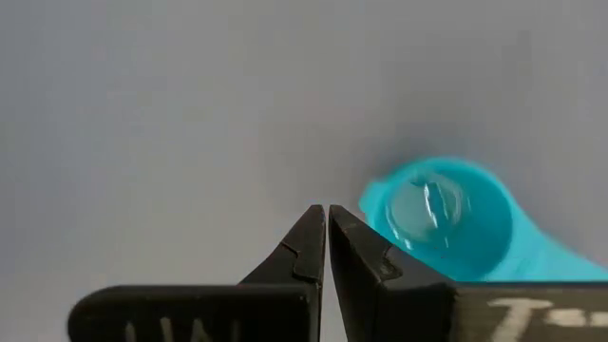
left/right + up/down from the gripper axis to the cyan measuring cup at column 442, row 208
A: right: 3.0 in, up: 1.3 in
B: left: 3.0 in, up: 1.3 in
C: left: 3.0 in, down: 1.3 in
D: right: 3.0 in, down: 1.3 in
D
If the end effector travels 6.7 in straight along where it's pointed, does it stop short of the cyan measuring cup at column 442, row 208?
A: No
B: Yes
A
